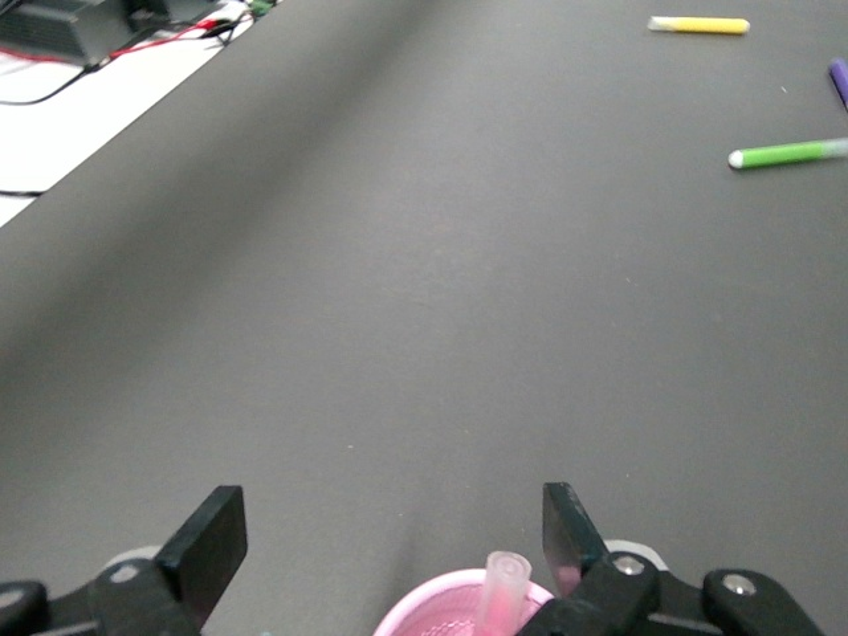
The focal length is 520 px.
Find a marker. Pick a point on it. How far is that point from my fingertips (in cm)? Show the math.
Where the fingertips would meet: at (395, 517), depth ≈ 16.4 cm
Marker: at (660, 23), depth ≈ 69.9 cm
Ahead = object depth - fingertip depth = 69.9 - 16.4 = 53.5 cm
Right of the fingertips ≈ 33.0 cm
Down from the fingertips ≈ -47.5 cm
Straight-line distance = sqrt(ahead^2 + right^2 + down^2) = sqrt(53.5^2 + 33.0^2 + (-47.5)^2) = 78.8 cm
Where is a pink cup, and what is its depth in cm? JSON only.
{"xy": [440, 608], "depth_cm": 24.6}
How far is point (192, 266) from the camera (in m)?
0.413
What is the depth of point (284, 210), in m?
0.456
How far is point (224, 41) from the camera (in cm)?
65.8
